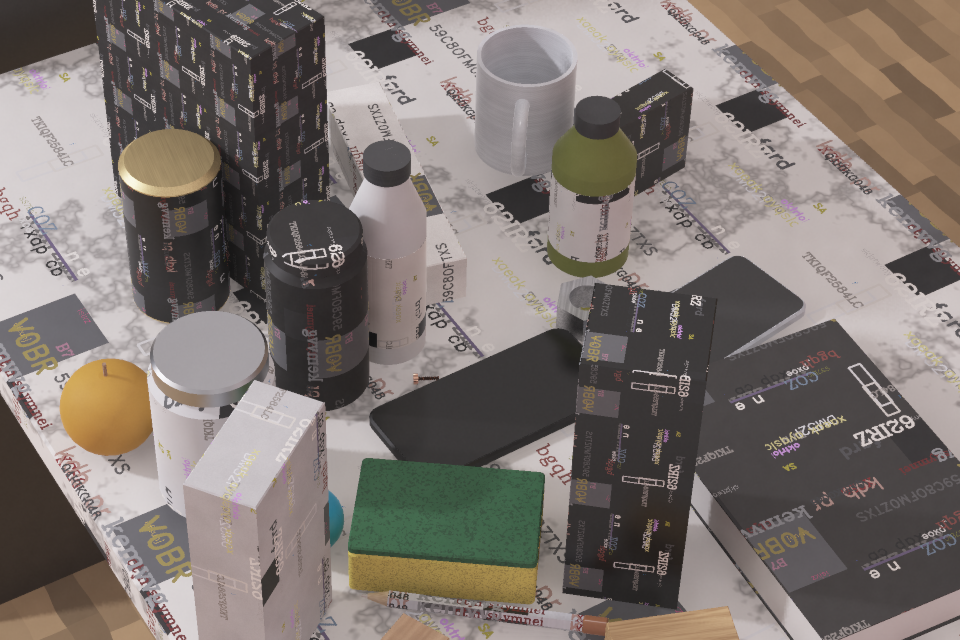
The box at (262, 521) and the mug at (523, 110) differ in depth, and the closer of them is the box.
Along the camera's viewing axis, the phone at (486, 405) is 148cm out.
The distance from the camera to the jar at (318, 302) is 141cm.
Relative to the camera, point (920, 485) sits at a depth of 141cm.
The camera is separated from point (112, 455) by 144cm.
